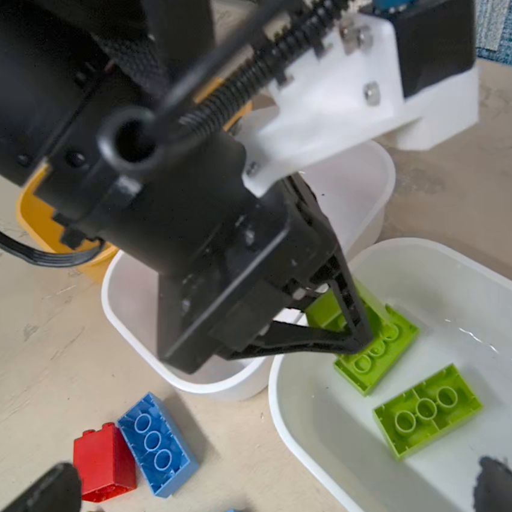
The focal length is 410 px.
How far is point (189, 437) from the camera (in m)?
0.32
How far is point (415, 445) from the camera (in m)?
0.26
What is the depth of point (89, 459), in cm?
29.4
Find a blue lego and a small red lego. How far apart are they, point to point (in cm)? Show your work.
Blue lego: at (157, 443), depth ~ 30.8 cm
Small red lego: at (101, 456), depth ~ 29.3 cm
Difference in the image plane ~ 3.6 cm
Depth difference = 30.8 - 29.3 = 1.5 cm
Straight-line distance = sqrt(difference in the image plane**2 + depth difference**2) = sqrt(3.6**2 + 1.5**2) = 3.9 cm
